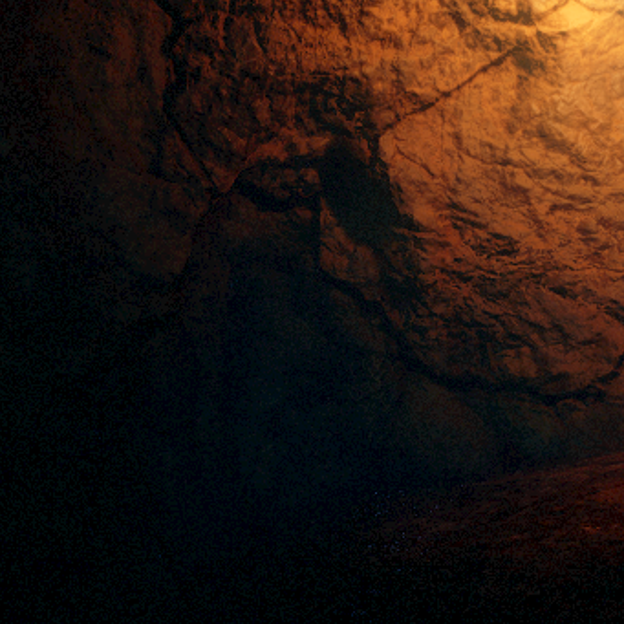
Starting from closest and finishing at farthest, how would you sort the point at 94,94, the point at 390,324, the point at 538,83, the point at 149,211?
the point at 94,94, the point at 149,211, the point at 538,83, the point at 390,324

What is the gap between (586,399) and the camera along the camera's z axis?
580 cm

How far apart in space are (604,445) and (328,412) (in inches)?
119

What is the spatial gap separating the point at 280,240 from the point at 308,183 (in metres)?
0.74

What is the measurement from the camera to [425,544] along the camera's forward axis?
3.75 metres

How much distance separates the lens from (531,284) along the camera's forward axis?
6416 mm

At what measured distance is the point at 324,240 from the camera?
6.82 m

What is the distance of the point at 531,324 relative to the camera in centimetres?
637

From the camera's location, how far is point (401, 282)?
6.75 meters

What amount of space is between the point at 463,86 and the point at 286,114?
207 centimetres

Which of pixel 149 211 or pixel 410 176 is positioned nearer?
pixel 149 211

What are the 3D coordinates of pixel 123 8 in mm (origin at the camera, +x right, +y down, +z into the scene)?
(-1419, -2306, 4329)

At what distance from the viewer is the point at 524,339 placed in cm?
635

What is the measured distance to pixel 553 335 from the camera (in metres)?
6.25

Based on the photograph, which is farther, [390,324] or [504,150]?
[390,324]

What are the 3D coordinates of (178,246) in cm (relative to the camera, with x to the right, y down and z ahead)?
(-116, -60, 519)

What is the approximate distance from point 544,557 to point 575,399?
11.6ft

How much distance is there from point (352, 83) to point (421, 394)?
346 centimetres

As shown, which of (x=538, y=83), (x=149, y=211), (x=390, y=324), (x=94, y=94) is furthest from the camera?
(x=390, y=324)

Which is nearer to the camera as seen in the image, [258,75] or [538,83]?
[258,75]

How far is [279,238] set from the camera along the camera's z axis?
6737mm

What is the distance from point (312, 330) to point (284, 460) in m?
1.51

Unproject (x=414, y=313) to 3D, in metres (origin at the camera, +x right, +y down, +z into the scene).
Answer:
(1.19, 0.00, 6.70)
